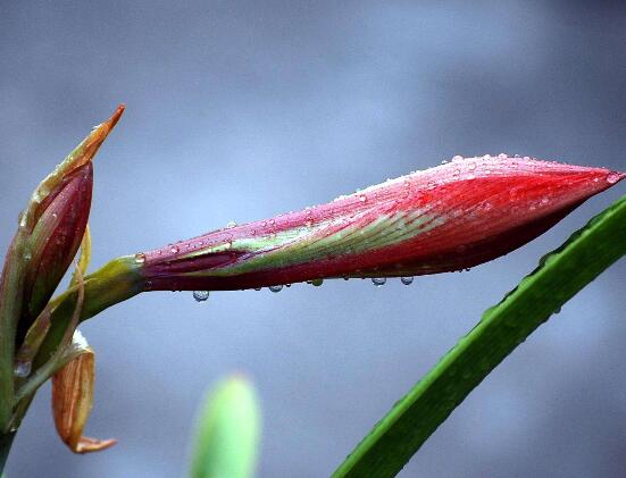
[request] What is the longest dimension of the flower stem at column 94, row 300 (mm)? Tell me briefly.
[reply] I'd put the flower stem at column 94, row 300 at 30 millimeters.
[request] Give your best guess for how wide the flower stem at column 94, row 300 is. Measure in mm. Tell me briefly.
[reply] 7 millimeters
